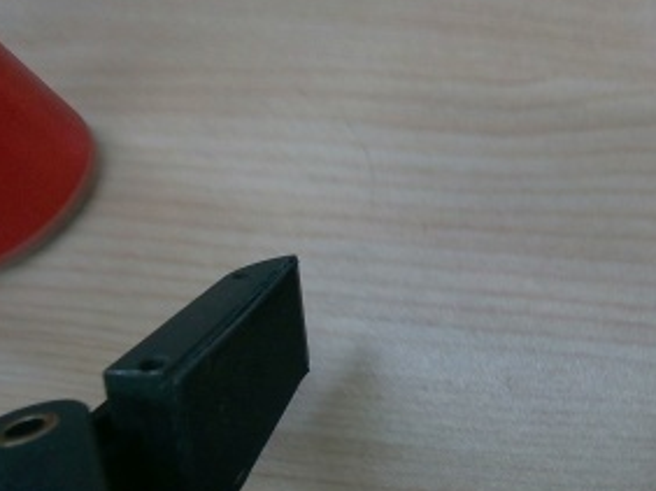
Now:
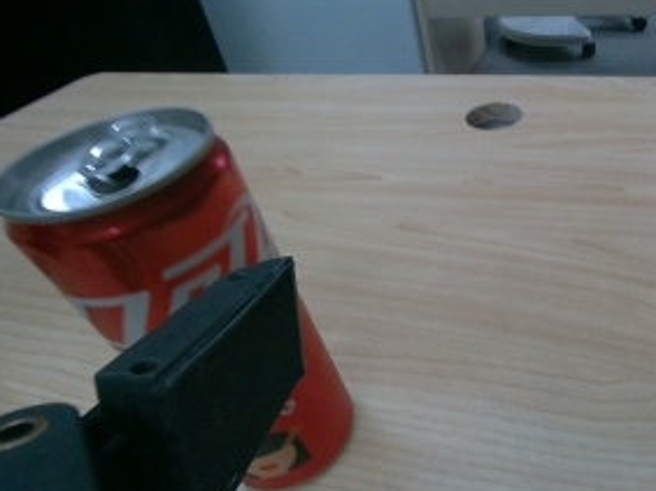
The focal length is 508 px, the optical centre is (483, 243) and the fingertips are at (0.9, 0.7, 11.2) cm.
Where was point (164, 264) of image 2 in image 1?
out of view
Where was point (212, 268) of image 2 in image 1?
out of view
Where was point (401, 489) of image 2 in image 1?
[177, 261]
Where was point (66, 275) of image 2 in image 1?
out of view
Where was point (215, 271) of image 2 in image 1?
out of view
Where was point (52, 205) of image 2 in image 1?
out of view
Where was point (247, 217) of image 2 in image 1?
out of view
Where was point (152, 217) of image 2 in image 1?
out of view
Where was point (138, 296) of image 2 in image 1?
out of view
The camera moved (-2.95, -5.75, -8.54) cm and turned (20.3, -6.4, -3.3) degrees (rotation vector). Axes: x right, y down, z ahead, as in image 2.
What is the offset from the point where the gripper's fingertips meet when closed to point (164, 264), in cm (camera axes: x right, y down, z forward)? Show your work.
Match in image 1: out of view, so can't triangulate
Depth ≈ 12.8 cm
Right of the camera = (x - centre x) * depth / focal length = (164 - 483) * 12.8 / 508 = -8.0 cm
Down from the camera = (y - centre y) * depth / focal length = (264 - 243) * 12.8 / 508 = 0.5 cm
Offset = (right, down, depth) - fingertips = (-8.0, 0.5, 12.8) - (0.9, 0.7, 11.2) = (-8.9, -0.2, 1.6) cm
Would closing now pinch that exact spot? no
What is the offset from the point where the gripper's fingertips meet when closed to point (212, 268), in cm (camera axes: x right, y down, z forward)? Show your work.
Match in image 1: out of view, so can't triangulate
Depth ≈ 13.8 cm
Right of the camera = (x - centre x) * depth / focal length = (212 - 483) * 13.8 / 508 = -7.4 cm
Down from the camera = (y - centre y) * depth / focal length = (268 - 243) * 13.8 / 508 = 0.7 cm
Offset = (right, down, depth) - fingertips = (-7.4, 0.7, 13.8) - (0.9, 0.7, 11.2) = (-8.3, 0.0, 2.6) cm
Would closing now pinch that exact spot? no
